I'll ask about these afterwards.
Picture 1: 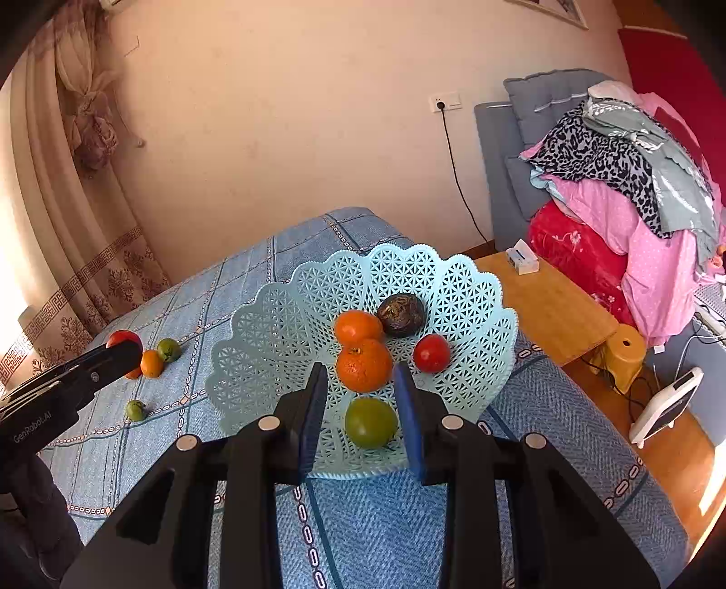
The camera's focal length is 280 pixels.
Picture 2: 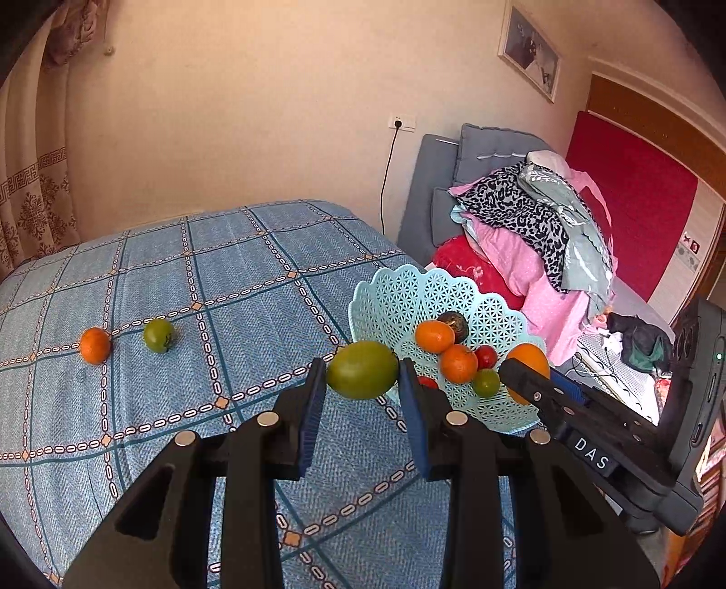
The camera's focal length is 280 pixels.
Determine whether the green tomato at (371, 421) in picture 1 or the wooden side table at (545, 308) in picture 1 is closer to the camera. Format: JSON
{"value": "green tomato"}
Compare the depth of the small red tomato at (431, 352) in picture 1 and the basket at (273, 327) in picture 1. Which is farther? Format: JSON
{"value": "basket"}
